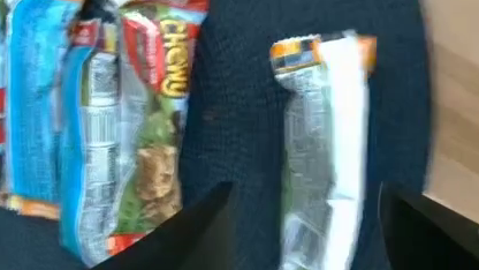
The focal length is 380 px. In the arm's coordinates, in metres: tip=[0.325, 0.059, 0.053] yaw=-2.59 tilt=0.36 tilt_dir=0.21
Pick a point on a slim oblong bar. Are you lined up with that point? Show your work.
Slim oblong bar: pixel (318, 177)
Going straight down, the gripper lands at: (335, 154)
Gap right in the picture ≈ -0.007 m
Gap up in the picture ≈ -0.011 m
Picture right, in the arm's axes = (cos(yaw), sin(yaw)) = (cos(-2.59), sin(-2.59)) = (-0.852, -0.524)
Picture up, in the arm's axes = (-sin(yaw), cos(yaw)) = (0.524, -0.852)
Move = gap right · picture right + gap up · picture up = -0.007 · (-0.852, -0.524) + (-0.011) · (0.524, -0.852) = (0.000, 0.013) m
New position = tip + move = (0.325, 0.059) + (0.000, 0.013) = (0.325, 0.072) m
Length of the move = √(0.000² + 0.013²) = 0.013 m
Lined up (within 0.02 m)? 0.013 < 0.02, so yes
